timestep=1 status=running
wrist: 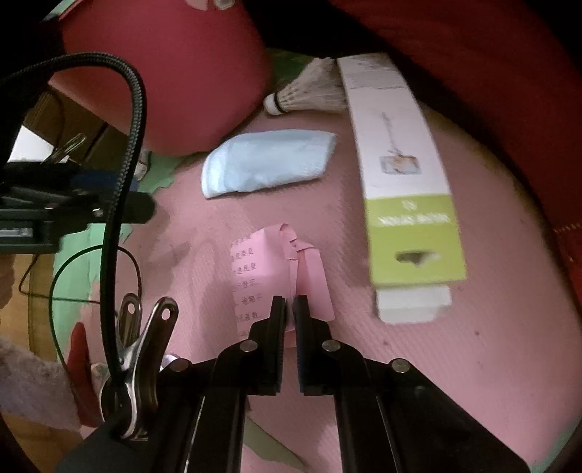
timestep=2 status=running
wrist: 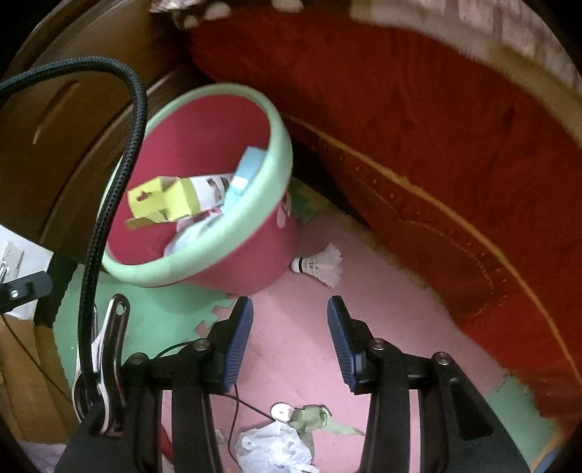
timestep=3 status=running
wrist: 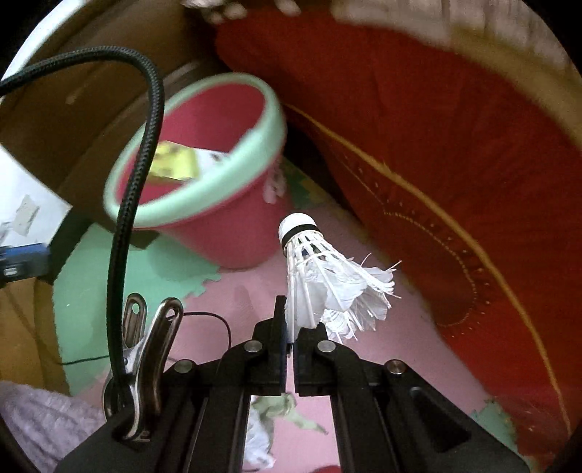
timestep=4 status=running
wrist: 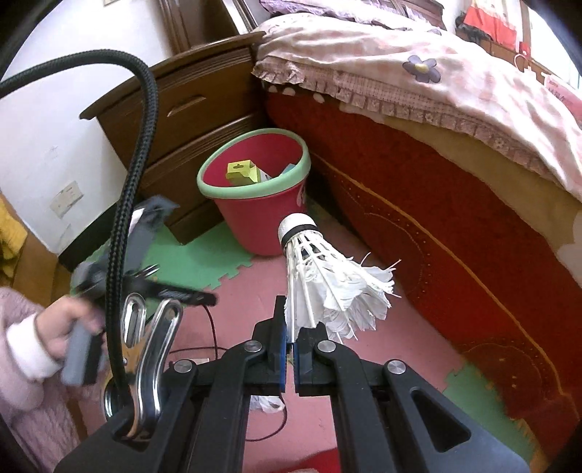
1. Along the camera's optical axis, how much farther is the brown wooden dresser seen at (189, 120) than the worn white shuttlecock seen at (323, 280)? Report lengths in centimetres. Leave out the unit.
29.3
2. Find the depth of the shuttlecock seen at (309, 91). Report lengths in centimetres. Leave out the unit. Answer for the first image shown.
15.9
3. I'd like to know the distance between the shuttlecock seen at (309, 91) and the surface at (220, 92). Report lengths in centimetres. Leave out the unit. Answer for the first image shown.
9.2
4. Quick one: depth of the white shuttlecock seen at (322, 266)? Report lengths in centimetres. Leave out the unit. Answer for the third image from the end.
34.9
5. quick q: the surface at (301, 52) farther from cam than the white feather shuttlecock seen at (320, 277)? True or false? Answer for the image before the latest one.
true
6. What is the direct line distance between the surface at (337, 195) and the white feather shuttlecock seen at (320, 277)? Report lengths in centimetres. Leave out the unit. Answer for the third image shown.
30.6
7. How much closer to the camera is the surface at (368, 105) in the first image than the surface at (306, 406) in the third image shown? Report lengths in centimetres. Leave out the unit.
17.9
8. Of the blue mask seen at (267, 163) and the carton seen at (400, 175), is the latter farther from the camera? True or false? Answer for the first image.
false
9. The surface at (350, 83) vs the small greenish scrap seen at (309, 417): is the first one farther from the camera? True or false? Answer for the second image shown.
false
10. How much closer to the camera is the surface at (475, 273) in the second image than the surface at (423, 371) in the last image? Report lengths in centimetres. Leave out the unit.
18.8
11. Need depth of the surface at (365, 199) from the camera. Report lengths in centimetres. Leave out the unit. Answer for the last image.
42.1
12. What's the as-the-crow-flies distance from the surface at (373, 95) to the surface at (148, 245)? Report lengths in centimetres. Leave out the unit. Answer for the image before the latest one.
55.9
